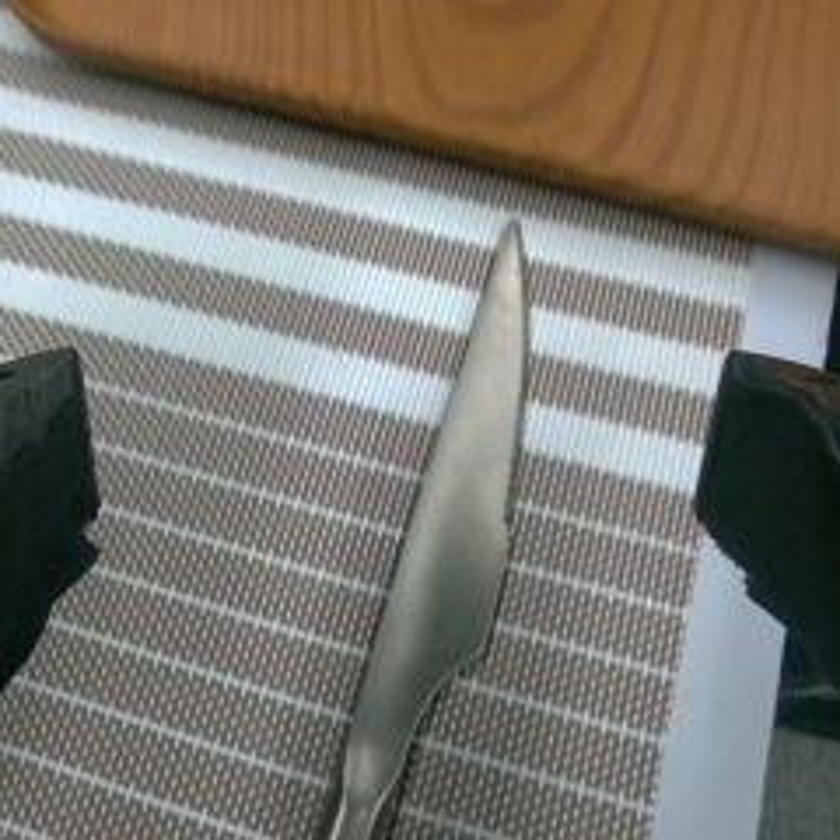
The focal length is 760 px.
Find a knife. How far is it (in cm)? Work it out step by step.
Pixel: (456, 526)
Edges: (408, 527), (505, 555)
Size in the image = √((505 - 408)² + (555 - 527)²) = 101 px
Physical size ≈ 2.1 cm
Depth = focal length × physical size / size in the image = 760 × 2.1 / 101 = 15.8 cm
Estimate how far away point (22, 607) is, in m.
0.083
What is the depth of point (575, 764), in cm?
14.8
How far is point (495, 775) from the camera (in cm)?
14.8
